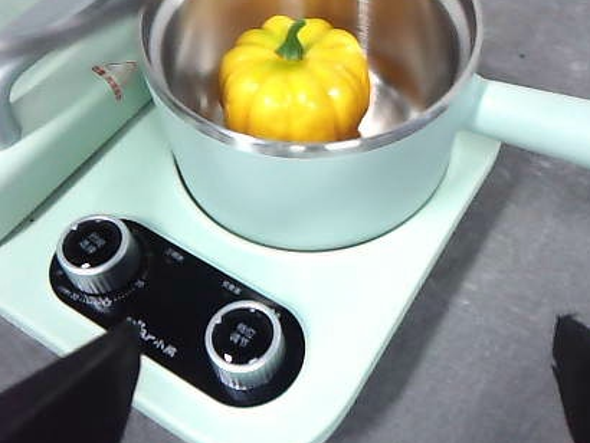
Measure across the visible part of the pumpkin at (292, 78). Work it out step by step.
True span ≈ 7.9 cm
Edges: (218, 73), (370, 85)
Span in the image = √((370 - 218)² + (85 - 73)²) = 152 px
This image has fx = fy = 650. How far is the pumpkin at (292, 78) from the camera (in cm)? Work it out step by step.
Distance from the camera = focal length · true span / span in the image = 650 · 7.9 / 152 = 33.8 cm
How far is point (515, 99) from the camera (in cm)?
29.8
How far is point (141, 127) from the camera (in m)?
0.365
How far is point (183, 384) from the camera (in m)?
0.286
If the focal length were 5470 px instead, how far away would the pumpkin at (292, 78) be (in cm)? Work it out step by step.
Distance from the camera = focal length · true span / span in the image = 5470 · 7.9 / 152 = 284.3 cm
